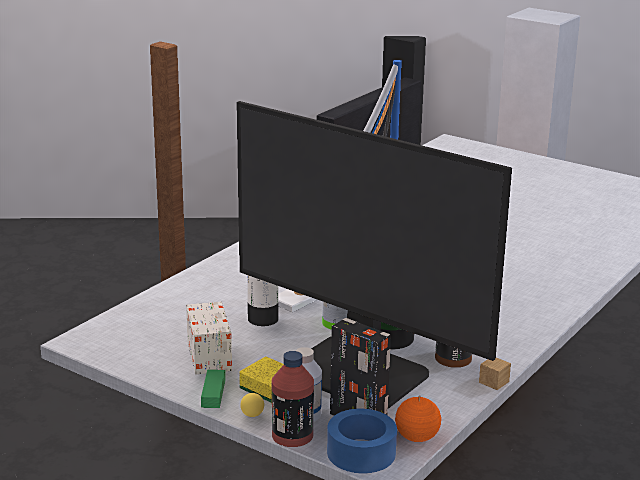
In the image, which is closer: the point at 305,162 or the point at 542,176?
the point at 305,162

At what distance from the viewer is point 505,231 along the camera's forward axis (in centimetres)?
175.0

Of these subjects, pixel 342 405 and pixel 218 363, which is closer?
pixel 342 405

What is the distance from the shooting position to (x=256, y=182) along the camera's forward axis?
6.647 feet

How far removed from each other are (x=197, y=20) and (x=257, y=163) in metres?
2.382

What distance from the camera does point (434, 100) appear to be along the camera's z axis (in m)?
4.427

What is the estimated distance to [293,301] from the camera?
225.7cm

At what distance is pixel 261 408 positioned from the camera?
188.9 centimetres

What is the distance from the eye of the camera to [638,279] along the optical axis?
4124mm

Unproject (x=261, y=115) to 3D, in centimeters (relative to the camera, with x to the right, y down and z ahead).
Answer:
(-10.1, -21.4, 196.8)

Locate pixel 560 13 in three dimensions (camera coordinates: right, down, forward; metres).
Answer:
(0.803, -0.756, 3.818)

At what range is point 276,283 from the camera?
2.078m

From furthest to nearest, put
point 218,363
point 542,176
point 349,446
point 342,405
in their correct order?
point 542,176, point 218,363, point 342,405, point 349,446

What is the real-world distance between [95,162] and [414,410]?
2.913 metres

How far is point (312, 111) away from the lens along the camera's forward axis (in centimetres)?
442.6

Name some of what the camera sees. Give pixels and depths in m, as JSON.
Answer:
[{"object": "box", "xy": [359, 367], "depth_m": 1.837}, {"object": "block", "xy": [213, 389], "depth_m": 1.941}]

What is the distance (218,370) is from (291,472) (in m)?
1.102

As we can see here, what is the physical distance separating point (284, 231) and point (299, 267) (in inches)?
2.73
